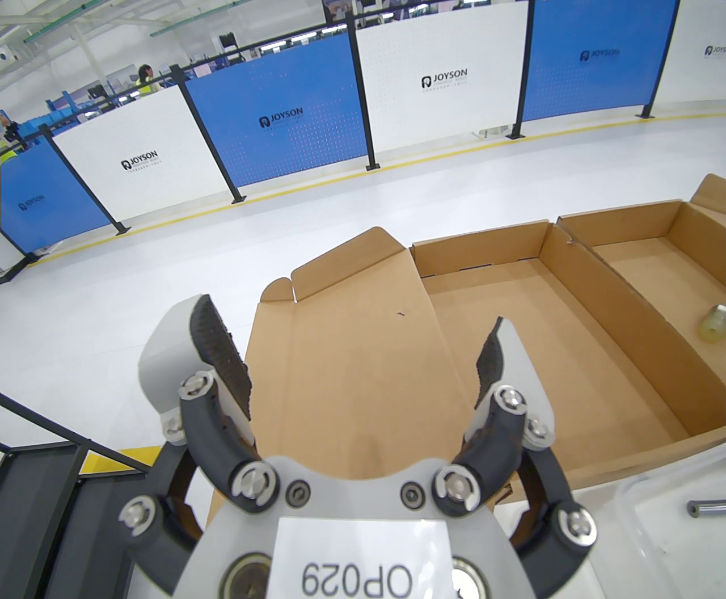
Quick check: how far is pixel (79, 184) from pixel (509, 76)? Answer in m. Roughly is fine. Straight line: 4.04 m.
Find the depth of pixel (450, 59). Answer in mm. Looks like 2140 mm.
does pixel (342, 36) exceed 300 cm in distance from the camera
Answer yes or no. No
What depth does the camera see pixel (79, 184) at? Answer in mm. 2383 mm or so.
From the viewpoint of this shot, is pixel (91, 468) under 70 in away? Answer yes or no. Yes
